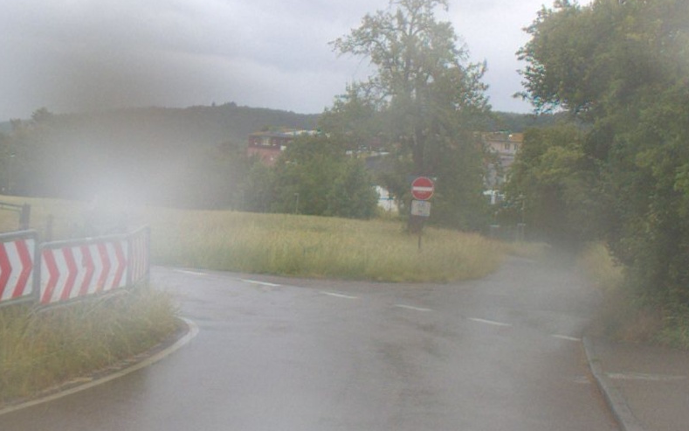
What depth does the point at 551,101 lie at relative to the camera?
28.4 m

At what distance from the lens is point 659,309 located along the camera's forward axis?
21937mm

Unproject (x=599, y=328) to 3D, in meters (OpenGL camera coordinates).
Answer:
(4.38, -1.85, -24.44)

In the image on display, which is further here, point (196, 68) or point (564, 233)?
point (564, 233)

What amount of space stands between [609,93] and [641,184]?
10.5 feet

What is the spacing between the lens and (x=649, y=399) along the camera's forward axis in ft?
42.5

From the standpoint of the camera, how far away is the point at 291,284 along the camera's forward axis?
3071 cm

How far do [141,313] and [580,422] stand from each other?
5.70 m

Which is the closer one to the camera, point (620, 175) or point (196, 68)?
point (620, 175)

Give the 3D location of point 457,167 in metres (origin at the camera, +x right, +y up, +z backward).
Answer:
(4.65, 1.89, -58.65)

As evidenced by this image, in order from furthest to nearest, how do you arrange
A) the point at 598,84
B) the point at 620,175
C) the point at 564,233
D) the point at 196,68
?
the point at 564,233, the point at 196,68, the point at 598,84, the point at 620,175

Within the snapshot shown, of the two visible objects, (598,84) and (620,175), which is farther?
(598,84)

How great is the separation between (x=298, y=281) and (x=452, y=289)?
144 inches

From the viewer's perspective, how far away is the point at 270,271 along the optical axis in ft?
112

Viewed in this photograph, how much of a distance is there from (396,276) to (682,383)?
67.8ft

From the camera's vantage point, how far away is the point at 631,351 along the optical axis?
19621 millimetres

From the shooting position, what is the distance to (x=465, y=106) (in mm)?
55809

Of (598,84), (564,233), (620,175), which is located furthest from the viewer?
(564,233)

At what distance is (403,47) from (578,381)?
138ft

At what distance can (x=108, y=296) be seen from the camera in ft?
49.2

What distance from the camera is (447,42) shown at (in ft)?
190

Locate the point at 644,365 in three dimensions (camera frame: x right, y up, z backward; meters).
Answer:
(3.60, -1.72, -17.13)

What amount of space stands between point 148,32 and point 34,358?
22.7 metres
